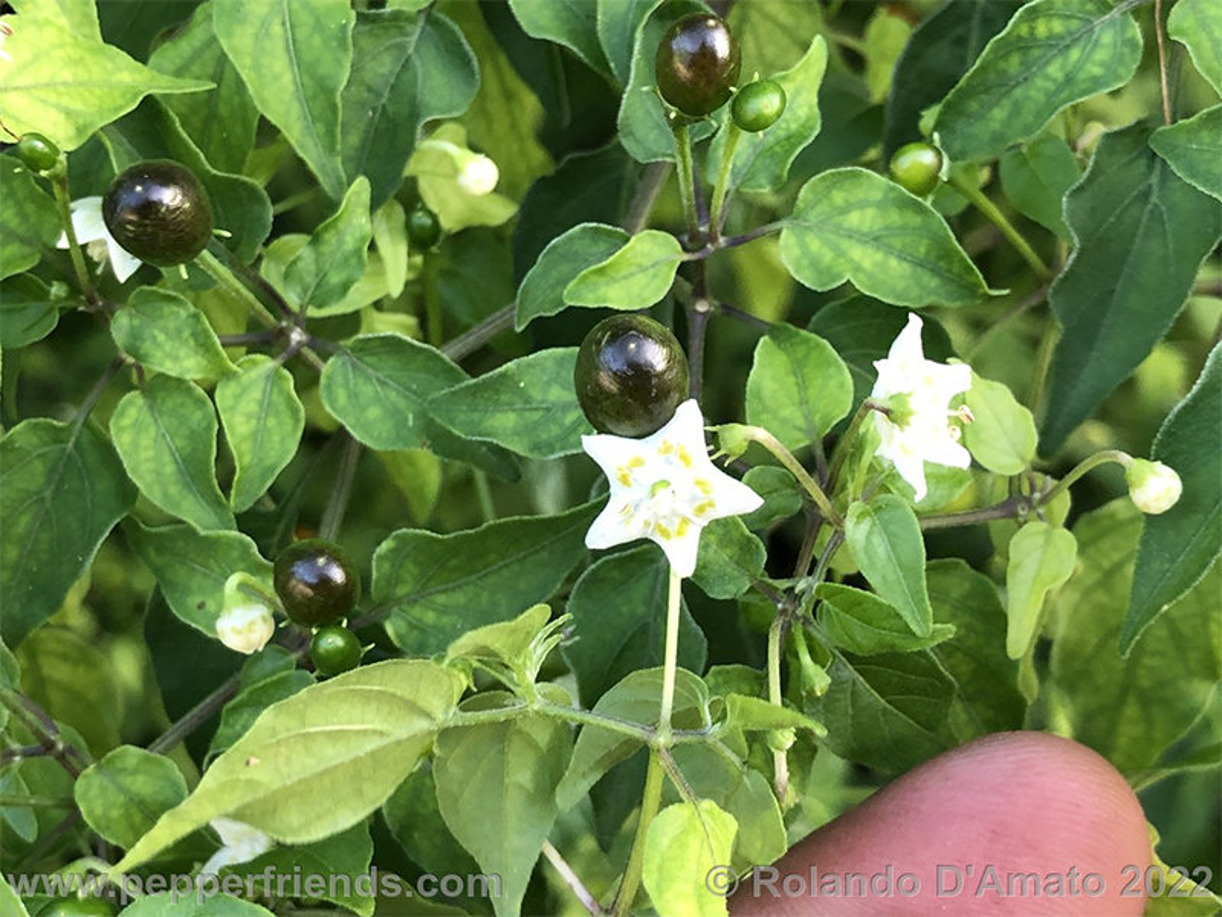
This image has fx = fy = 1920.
Hey, how wide's the green leaf at x=318, y=757? Answer: 0.9 centimetres
Sanity check: how long is the thin green stem at x=669, y=656 really? Answer: 1.1 centimetres
What's the depth to the dark round pepper fruit at x=630, y=375? Answer: 12.2 centimetres
Guess the length of the green leaf at x=318, y=757. Answer: 2.5 centimetres
Width across the thin green stem at x=669, y=656, please. Answer: 0.1 centimetres
Length of the drooping white flower at x=918, y=408 (longest side)? Answer: 1.2 centimetres
Could you work out the distance between the drooping white flower at x=918, y=408 and the green leaf at x=318, y=757? Answer: 4.5 centimetres
